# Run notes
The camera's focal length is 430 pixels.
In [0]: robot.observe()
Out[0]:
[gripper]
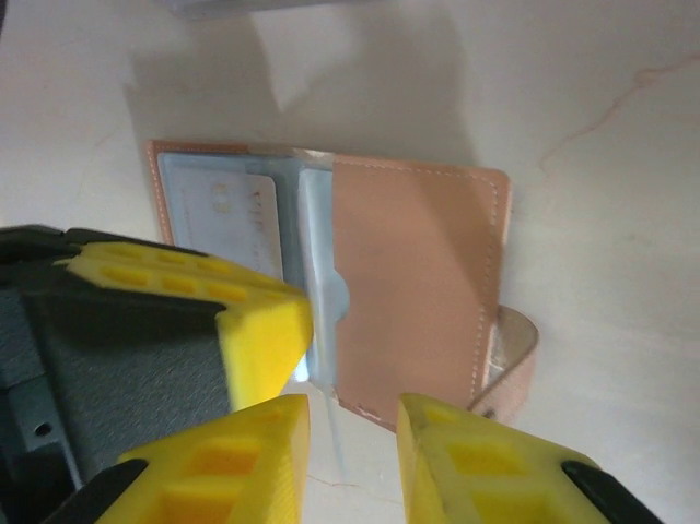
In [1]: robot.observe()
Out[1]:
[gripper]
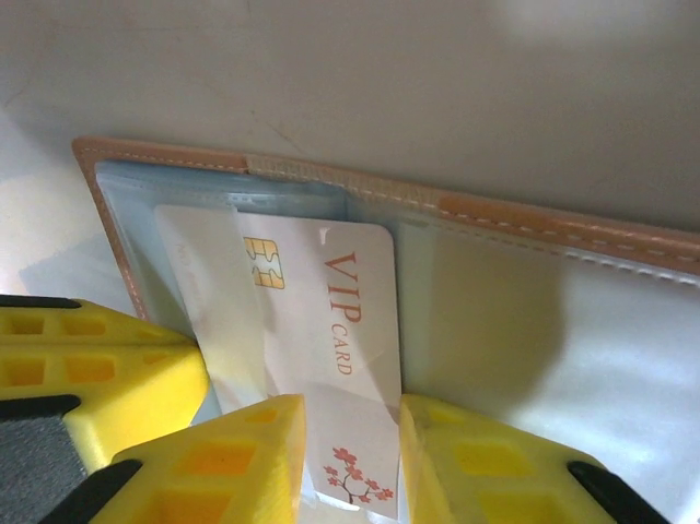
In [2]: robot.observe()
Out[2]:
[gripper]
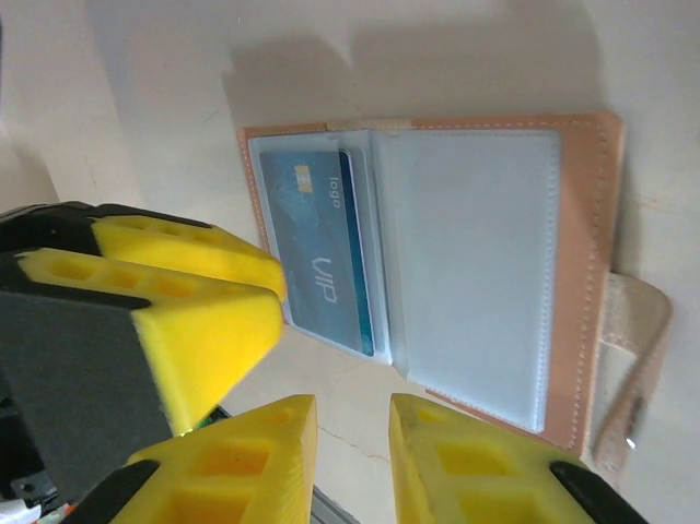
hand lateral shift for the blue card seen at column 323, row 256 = 12 mm left
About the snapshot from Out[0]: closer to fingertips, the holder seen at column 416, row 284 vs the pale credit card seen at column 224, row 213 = the holder
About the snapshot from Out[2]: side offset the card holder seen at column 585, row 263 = 59 mm right
